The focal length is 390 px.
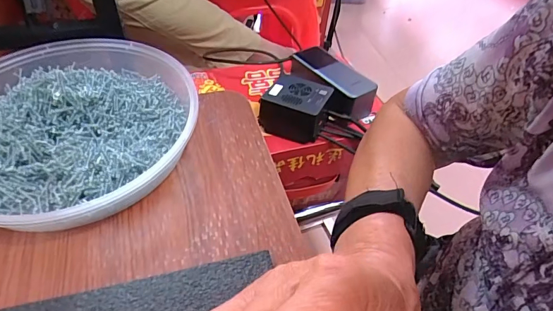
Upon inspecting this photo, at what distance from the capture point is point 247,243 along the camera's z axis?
0.316m

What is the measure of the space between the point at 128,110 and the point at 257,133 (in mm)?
130

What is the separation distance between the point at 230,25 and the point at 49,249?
57.2cm

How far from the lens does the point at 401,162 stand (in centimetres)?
30.1

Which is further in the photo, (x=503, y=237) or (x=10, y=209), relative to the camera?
(x=10, y=209)

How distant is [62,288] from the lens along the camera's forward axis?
0.284m

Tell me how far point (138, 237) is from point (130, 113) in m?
0.132

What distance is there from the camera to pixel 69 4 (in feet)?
4.056

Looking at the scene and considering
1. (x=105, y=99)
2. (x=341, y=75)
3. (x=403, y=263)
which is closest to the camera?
(x=403, y=263)

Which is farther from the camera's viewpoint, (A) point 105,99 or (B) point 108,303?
(A) point 105,99

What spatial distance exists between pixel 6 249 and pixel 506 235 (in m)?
0.364

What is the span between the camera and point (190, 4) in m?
0.708

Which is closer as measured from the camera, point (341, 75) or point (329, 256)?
point (329, 256)

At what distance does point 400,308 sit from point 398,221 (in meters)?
0.076

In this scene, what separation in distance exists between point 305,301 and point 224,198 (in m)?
0.206

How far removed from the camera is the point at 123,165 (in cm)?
32.4

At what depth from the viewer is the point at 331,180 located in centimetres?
55.8

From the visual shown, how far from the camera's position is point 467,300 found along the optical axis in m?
0.303

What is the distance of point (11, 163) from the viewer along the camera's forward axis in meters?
0.331

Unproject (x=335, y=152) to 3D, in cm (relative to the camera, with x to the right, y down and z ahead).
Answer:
(7.9, -0.4, 52.3)

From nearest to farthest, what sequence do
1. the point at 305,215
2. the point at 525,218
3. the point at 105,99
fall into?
1. the point at 525,218
2. the point at 105,99
3. the point at 305,215

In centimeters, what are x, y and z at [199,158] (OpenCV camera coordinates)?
(-7.5, 0.3, 37.8)

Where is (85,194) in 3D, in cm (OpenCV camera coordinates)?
(-15.6, 3.2, 31.9)
